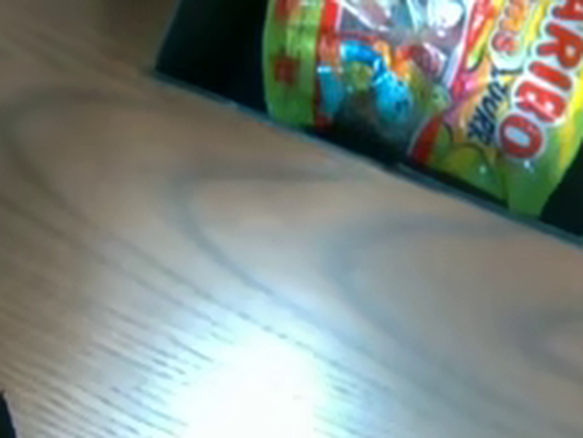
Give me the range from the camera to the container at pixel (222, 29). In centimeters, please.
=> about 38.7 cm
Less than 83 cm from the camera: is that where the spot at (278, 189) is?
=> yes
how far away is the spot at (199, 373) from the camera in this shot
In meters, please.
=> about 0.433 m
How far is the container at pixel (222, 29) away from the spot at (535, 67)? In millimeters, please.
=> about 146 mm
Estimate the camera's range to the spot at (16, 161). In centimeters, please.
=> about 47.3 cm
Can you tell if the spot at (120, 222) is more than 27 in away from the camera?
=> no
